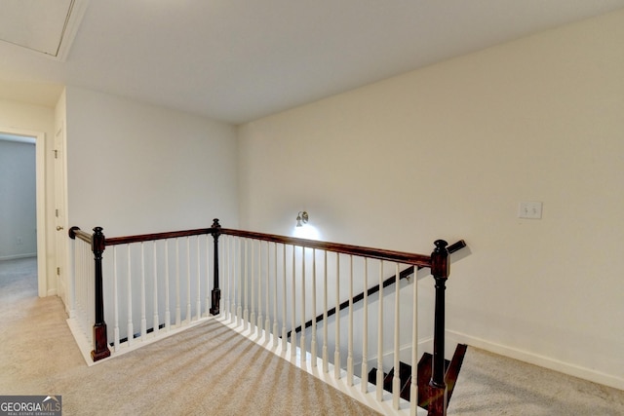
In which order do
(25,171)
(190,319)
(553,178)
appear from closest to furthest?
(553,178), (190,319), (25,171)

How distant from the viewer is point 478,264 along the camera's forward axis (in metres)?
2.08

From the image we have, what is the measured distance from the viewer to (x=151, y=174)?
312 cm

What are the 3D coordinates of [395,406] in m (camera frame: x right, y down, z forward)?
(0.45, 1.08, 1.50)

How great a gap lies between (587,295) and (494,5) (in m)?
1.82

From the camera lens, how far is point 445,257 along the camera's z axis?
4.25ft

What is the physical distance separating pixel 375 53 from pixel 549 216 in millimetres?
1642

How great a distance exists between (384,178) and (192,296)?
9.00 ft

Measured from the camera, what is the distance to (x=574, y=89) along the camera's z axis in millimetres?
1724

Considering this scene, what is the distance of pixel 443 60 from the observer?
218 cm

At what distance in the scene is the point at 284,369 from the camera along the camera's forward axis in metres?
1.88

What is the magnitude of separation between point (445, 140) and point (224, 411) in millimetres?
2360

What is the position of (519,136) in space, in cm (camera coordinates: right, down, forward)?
(142, -49, 190)

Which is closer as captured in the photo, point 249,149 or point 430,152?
point 430,152

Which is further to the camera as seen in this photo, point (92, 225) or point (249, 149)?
point (249, 149)

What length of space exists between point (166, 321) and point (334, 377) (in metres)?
1.54

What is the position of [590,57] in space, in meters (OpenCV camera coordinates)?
(1.69, -0.91, 1.68)

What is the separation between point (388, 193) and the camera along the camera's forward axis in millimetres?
2537

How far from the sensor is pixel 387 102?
2514mm

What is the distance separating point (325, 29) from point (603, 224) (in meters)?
2.08

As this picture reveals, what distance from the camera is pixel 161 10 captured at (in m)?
1.58

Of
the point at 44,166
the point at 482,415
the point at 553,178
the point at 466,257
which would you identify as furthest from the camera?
the point at 44,166
